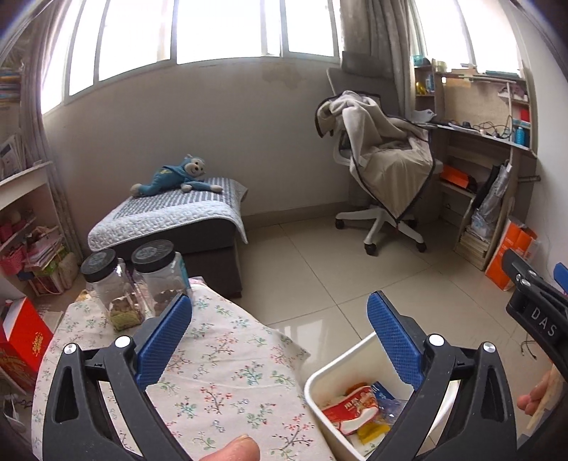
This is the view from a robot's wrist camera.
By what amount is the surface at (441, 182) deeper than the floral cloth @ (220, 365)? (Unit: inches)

33.0 inches

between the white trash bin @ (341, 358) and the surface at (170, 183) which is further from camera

The surface at (170, 183)

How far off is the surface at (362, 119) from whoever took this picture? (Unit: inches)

30.9 inches

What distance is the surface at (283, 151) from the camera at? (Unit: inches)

48.4 inches

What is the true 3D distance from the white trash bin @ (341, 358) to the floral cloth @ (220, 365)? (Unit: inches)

8.2 inches

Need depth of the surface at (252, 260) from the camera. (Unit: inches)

42.0 inches

